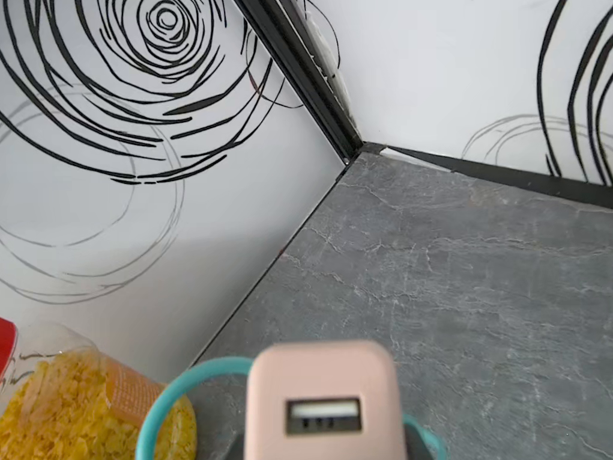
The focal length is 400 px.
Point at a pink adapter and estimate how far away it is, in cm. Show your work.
Location: (322, 417)
Edges: (244, 459), (407, 459)
Span in pixels = 407 − 244 = 163 px
Real span ≈ 2.7 cm
Depth = focal length × real span ÷ span in pixels = 400 × 2.7 ÷ 163 = 6.6 cm
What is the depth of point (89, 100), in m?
0.40
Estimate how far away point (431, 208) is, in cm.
39.7
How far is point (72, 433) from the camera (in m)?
0.30
